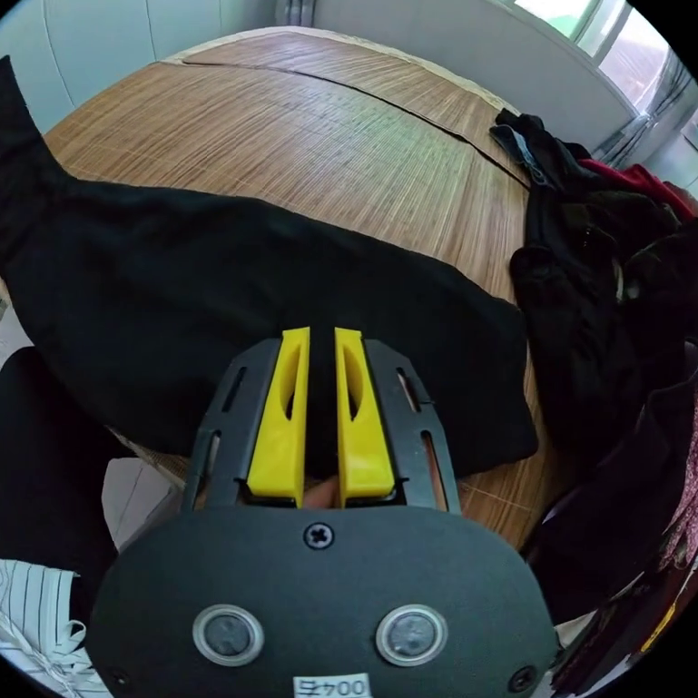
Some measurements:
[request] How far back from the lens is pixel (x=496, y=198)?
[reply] Pixel (x=496, y=198) has a depth from the camera of 400 mm.
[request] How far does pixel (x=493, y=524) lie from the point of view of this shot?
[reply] Pixel (x=493, y=524) sits 243 mm from the camera.
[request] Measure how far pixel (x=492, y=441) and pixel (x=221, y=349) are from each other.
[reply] The real-world distance between pixel (x=492, y=441) and pixel (x=221, y=349) is approximately 271 mm.
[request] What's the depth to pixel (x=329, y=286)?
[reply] The range from the camera to pixel (x=329, y=286) is 231 mm.
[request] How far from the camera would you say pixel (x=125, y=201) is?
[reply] The distance between the lens and pixel (x=125, y=201) is 187 mm.
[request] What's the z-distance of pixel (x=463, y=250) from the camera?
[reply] From the viewpoint of this photo, pixel (x=463, y=250) is 333 mm away.
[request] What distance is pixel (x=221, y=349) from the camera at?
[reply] From the lens, pixel (x=221, y=349) is about 191 mm away.
